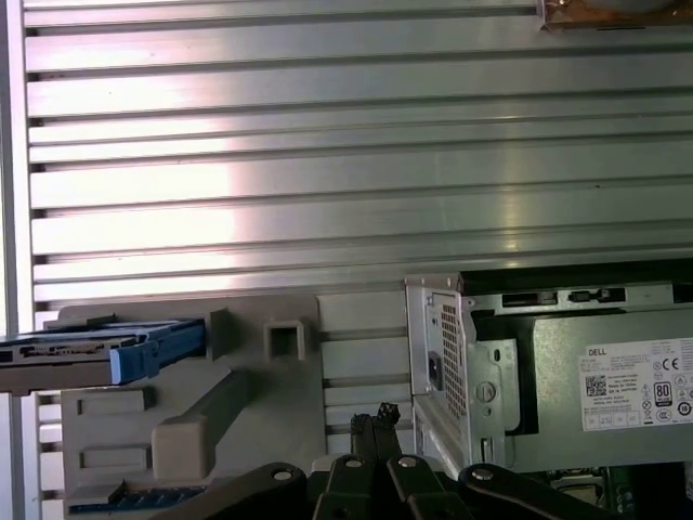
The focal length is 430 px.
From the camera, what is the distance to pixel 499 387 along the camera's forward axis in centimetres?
19.7

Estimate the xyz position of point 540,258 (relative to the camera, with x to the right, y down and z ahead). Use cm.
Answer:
(17.0, -0.6, 37.2)

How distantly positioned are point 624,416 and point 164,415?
326 millimetres

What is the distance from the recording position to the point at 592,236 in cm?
37.4

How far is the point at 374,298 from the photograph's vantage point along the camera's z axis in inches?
14.42

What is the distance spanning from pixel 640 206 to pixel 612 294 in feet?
0.75

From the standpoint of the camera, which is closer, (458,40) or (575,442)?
(575,442)

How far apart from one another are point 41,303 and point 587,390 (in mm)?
409

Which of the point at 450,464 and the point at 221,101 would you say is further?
the point at 221,101

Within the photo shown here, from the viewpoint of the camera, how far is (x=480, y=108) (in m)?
0.37

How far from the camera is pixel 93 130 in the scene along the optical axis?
0.37m

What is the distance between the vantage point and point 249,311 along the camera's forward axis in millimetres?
359

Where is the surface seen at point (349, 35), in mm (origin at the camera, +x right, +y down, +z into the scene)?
(2, -201, 372)

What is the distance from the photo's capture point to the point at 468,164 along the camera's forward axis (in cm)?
37.3

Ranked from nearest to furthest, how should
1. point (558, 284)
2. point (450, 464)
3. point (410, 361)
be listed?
point (558, 284), point (450, 464), point (410, 361)

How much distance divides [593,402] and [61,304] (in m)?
0.40

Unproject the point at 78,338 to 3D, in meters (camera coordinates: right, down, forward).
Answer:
(-0.144, 0.039, 0.227)

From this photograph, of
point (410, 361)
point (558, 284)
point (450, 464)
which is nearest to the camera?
point (558, 284)

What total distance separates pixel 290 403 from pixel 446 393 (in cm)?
13.4

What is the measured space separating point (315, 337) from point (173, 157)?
19.6 cm

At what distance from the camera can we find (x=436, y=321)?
12.45 inches

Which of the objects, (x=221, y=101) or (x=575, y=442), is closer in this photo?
(x=575, y=442)

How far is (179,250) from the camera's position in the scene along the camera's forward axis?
36.6cm
